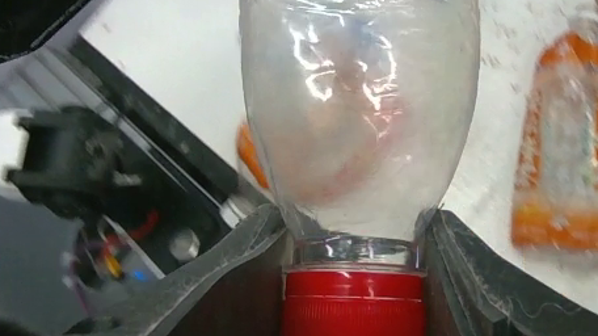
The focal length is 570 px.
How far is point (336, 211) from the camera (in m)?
0.118
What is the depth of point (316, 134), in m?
0.116
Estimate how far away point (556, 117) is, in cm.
44.1
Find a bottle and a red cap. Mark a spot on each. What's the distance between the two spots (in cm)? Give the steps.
Bottle: at (358, 24), depth ≈ 11.8 cm
Red cap: at (354, 316), depth ≈ 10.9 cm
Difference in the image plane ≈ 5.8 cm
Depth difference = 11.8 - 10.9 = 0.9 cm
Total distance = √(difference in the image plane² + depth difference²) = √(5.8² + 0.9²) = 5.9 cm
